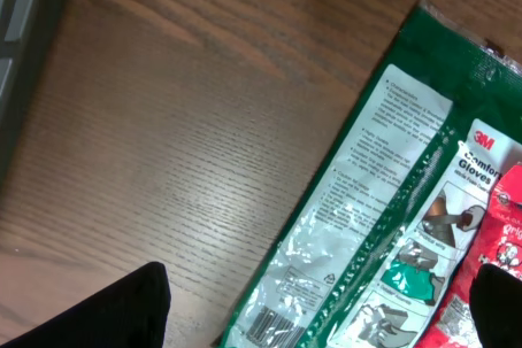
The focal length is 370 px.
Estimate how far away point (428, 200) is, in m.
0.258
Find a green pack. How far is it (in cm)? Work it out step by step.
Location: (454, 117)
Opposite edges: (314, 176), (456, 266)
Size in the image = √((456 - 314)² + (266 - 176)²) = 168 px
True size ≈ 12.0 cm
Distance from the camera = focal length × true size / size in the image = 370 × 12.0 / 168 = 26.4 cm
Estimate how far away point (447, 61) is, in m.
0.251
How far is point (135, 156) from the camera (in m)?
0.261
